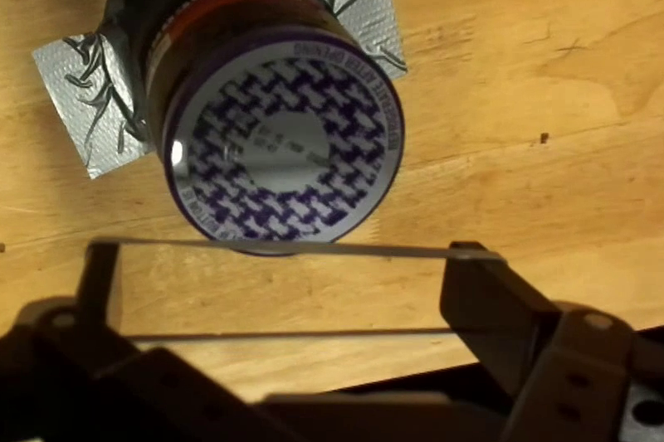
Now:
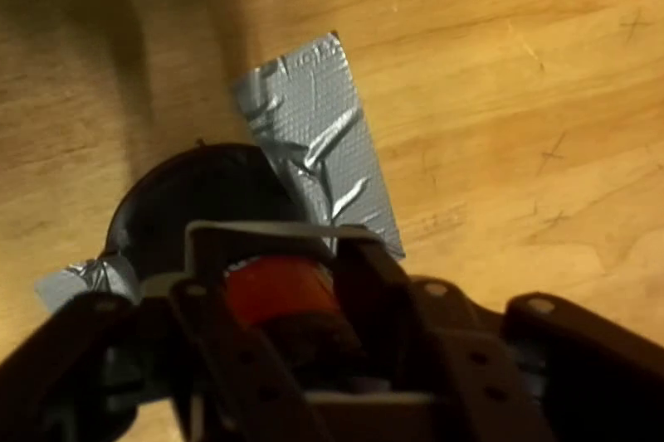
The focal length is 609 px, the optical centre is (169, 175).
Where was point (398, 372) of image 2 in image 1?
on the gripper
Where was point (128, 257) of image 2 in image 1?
[122, 27]
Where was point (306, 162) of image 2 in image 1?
out of view
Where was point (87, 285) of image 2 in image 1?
[83, 61]
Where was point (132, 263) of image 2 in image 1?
[126, 33]
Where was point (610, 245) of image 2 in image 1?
[628, 88]
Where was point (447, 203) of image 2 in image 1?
[454, 14]
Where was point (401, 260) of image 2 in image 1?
[402, 76]
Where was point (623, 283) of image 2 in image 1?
[640, 136]
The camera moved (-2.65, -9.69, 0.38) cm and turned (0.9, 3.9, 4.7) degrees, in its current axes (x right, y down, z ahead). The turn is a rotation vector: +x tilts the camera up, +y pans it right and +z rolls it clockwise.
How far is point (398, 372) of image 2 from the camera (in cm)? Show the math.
Same point in image 1: it moves with the camera, so can't triangulate
Estimated depth ≈ 12.9 cm
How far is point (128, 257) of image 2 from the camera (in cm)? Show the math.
Same point in image 1: (122, 27)
Lens distortion: small
With the camera's turn undone = (122, 27) rotated by (-0.9, -3.9, -4.7) degrees = (69, 42)
Parallax in y = 42 - 257 = -215 px
Pixels from centre = 42 - 175 = -133 px
Depth = (focal length * move down - pixels from centre * move ahead) / parallax = (609 * (-9.69) - (-133) * 0.38) / (-215) = (-5901.21 - (-50.54)) / (-215) = -5850.67 / (-215) = 27.2 cm
